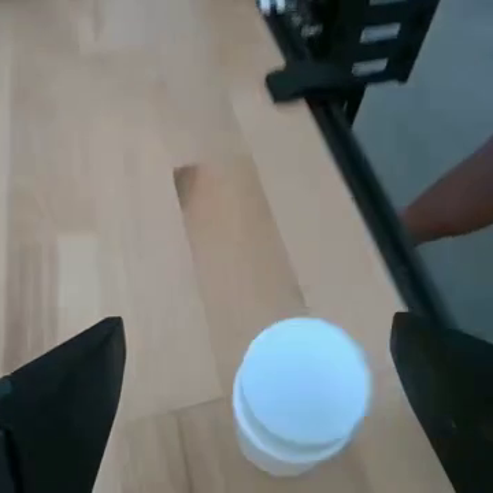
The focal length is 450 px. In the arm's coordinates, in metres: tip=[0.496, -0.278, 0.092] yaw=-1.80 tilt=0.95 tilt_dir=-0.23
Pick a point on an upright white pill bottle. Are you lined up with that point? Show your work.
Upright white pill bottle: at (300, 390)
Where the gripper would land if it went straight down: (250, 356)
Offset right in the picture: about 0.013 m
Offset up in the picture: about -0.010 m
Picture right, in the arm's axes = (cos(yaw), sin(yaw)) = (cos(-1.80), sin(-1.80)) = (-0.227, -0.974)
Picture up, in the arm's axes = (-sin(yaw), cos(yaw)) = (0.974, -0.227)
Move = offset right * picture right + offset up * picture up = 0.013 * (-0.227, -0.974) + (-0.010) * (0.974, -0.227) = (-0.013, -0.010) m
Target = tip + move = (0.496, -0.278) + (-0.013, -0.010) = (0.483, -0.288) m
Length of the move = sqrt((-0.013)^2 + (-0.010)^2) = 0.016 m
Lined up (within 0.02 m)? 0.016 < 0.02, so yes
